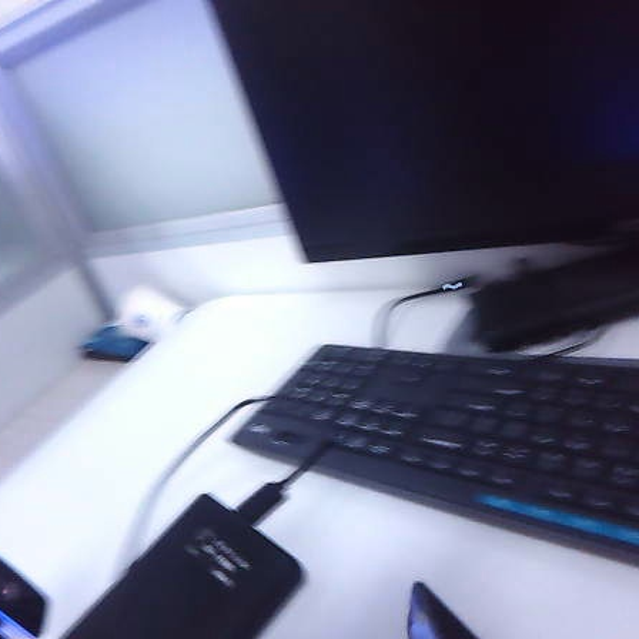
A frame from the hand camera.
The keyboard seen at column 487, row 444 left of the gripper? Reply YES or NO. NO
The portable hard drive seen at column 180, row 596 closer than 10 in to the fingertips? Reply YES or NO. YES
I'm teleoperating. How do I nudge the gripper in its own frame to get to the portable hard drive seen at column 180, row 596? left: 20 mm, down: 170 mm, forward: 127 mm
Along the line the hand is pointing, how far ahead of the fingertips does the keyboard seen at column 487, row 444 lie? ~250 mm
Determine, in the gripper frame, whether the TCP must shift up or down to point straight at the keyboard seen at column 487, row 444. down
